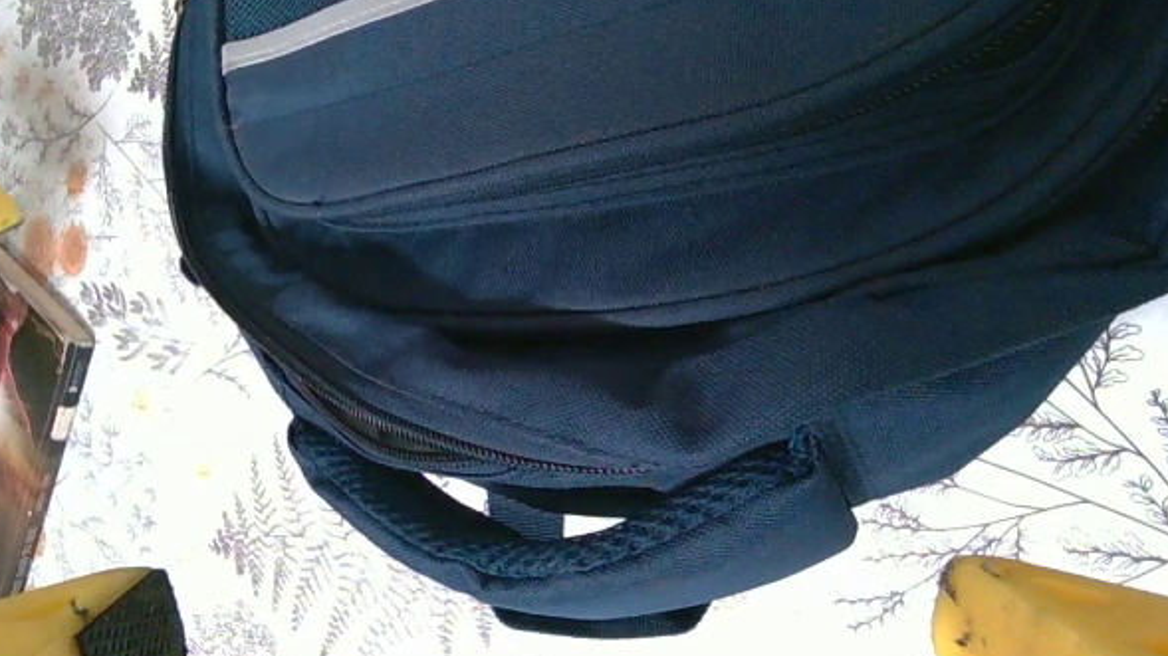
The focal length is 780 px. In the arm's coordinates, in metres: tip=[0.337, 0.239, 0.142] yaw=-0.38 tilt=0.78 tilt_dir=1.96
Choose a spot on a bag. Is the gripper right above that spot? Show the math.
Bag: at (679, 185)
Spot straight below the gripper: (755, 511)
Gap right in the picture ~ -0.014 m
Gap up in the picture ~ 0.067 m
Picture right, in the arm's axes = (cos(yaw), sin(yaw)) = (cos(-0.38), sin(-0.38)) = (0.929, -0.371)
Picture up, in the arm's axes = (-sin(yaw), cos(yaw)) = (0.371, 0.929)
Move = gap right * picture right + gap up * picture up = -0.014 * (0.929, -0.371) + 0.067 * (0.371, 0.929) = (0.012, 0.067) m
Goal = tip + move = (0.337, 0.239) + (0.012, 0.067) = (0.349, 0.306) m
Length of the move = sqrt(0.012**2 + 0.067**2) = 0.068 m
Lined up (within 0.02 m)? 0.068 >= 0.02, so no
